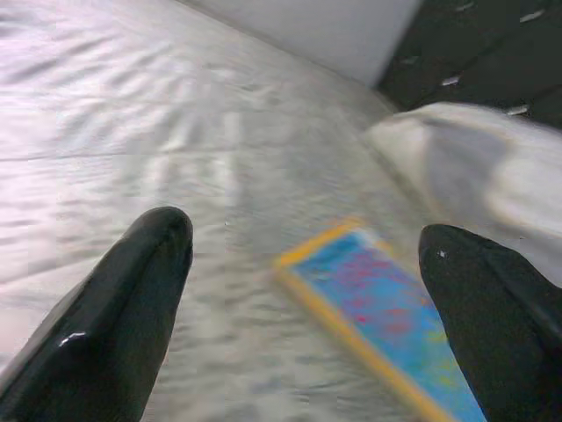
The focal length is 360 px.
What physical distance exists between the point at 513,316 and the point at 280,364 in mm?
155

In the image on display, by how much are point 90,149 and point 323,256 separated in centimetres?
20.9

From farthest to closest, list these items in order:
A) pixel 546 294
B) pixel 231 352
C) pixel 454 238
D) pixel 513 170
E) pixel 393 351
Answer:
1. pixel 513 170
2. pixel 393 351
3. pixel 231 352
4. pixel 454 238
5. pixel 546 294

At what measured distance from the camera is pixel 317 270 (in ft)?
0.918

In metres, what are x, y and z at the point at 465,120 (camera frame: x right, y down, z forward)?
(0.262, -0.130, 0.513)

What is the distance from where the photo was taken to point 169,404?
15.7cm

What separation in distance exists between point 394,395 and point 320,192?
235 millimetres

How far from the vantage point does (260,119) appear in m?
0.530

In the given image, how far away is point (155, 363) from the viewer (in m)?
0.075

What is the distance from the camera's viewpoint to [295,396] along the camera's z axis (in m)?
0.187

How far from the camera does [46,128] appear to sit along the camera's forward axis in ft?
0.931

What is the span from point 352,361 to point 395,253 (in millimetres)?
164

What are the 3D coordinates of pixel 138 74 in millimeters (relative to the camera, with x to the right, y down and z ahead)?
(-190, -179, 465)

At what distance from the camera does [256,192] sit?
0.345 m

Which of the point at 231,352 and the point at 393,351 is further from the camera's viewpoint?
the point at 393,351

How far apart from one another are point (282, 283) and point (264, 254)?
3.0cm

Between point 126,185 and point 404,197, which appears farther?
point 404,197

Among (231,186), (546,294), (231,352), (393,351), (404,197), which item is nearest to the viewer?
(546,294)

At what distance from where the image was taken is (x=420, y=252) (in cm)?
10.5

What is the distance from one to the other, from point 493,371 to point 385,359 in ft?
0.583

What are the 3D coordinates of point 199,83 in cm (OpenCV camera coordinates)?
(-12.8, -19.3, 54.3)

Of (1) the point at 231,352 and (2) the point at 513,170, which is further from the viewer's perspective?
(2) the point at 513,170

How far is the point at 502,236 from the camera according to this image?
37.5cm
